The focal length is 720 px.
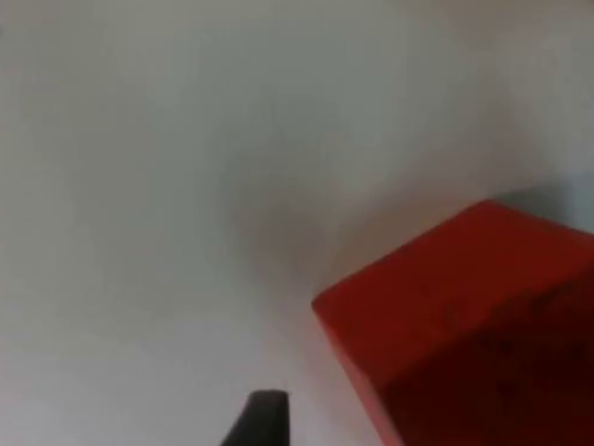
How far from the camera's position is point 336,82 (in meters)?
0.15

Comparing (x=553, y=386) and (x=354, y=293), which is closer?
(x=553, y=386)

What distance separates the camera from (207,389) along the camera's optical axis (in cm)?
15.9

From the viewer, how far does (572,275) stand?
0.12 metres

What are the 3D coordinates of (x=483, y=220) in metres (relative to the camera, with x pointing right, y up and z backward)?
(0.040, 0.001, -0.155)

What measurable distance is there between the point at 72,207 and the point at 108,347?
0.03 metres

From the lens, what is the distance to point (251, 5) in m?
0.15

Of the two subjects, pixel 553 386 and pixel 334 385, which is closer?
pixel 553 386

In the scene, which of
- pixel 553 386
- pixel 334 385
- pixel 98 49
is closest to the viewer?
pixel 553 386

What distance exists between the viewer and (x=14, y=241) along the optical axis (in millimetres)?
147

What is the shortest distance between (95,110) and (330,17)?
0.05 metres

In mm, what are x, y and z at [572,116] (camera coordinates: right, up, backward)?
(63, 24, -166)

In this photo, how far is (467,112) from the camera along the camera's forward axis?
6.35 inches

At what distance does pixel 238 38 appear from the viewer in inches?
5.88

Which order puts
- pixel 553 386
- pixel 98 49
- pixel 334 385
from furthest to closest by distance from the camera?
1. pixel 334 385
2. pixel 98 49
3. pixel 553 386

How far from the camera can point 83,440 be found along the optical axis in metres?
0.16

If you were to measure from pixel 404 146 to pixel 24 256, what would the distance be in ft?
0.27

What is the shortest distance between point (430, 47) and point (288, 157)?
0.04m

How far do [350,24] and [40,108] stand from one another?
0.07 m

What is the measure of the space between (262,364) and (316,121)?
0.180ft

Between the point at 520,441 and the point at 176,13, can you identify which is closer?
the point at 520,441

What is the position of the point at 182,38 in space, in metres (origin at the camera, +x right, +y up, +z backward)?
(-0.023, 0.037, -0.147)

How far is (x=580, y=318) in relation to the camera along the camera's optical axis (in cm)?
12.1
